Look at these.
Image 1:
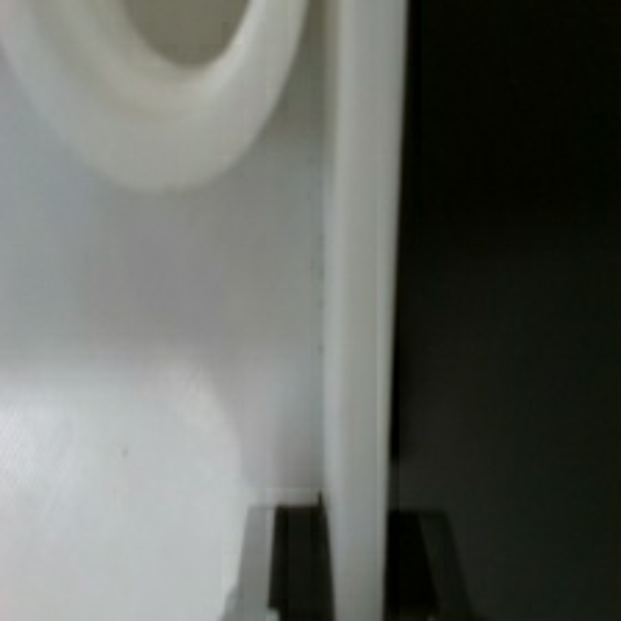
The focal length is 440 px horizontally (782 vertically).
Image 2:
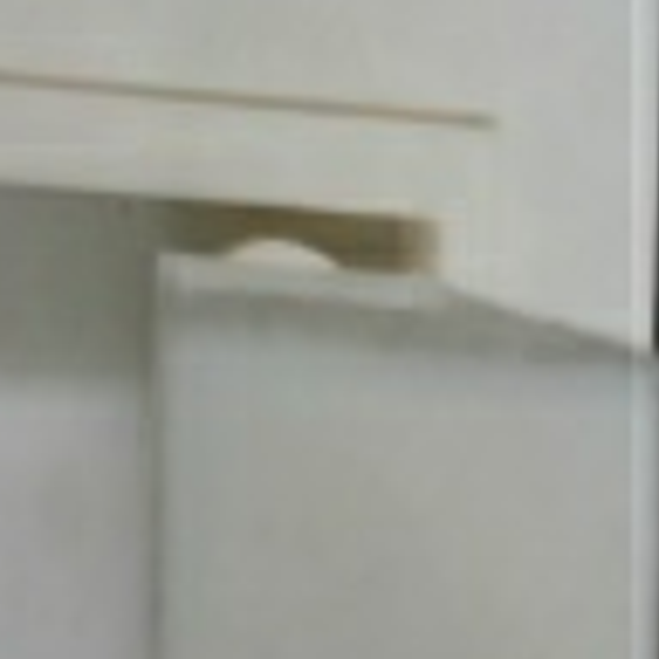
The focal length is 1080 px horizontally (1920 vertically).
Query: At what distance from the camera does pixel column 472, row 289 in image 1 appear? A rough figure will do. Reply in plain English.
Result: Roughly 0.09 m.
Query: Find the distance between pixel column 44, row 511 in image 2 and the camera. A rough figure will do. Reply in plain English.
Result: About 0.15 m from the camera.
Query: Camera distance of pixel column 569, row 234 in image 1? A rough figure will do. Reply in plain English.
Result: Somewhere near 0.09 m.
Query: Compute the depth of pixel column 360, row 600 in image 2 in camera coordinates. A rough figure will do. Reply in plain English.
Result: It's about 0.08 m away.
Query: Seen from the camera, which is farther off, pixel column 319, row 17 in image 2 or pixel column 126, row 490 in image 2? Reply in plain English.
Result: Pixel column 126, row 490 in image 2.
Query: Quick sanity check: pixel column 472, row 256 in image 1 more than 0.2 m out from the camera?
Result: No
